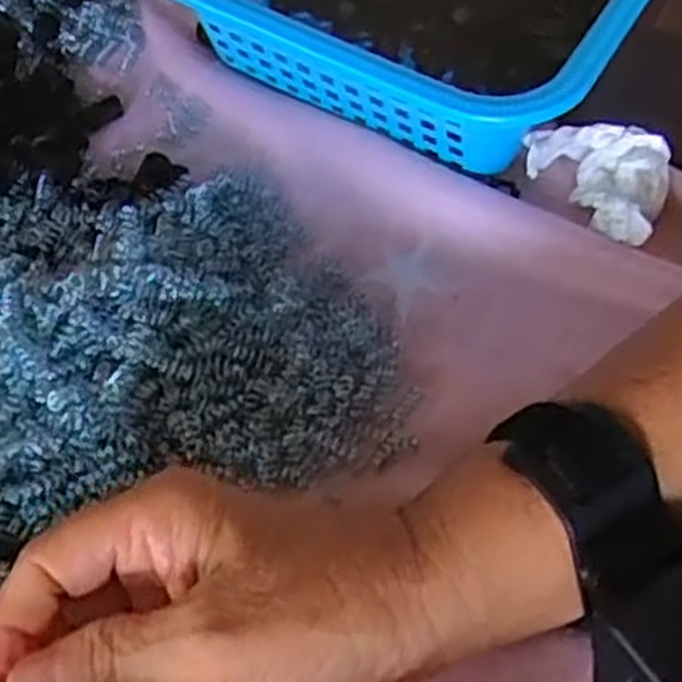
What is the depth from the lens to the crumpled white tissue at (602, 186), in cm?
40.1
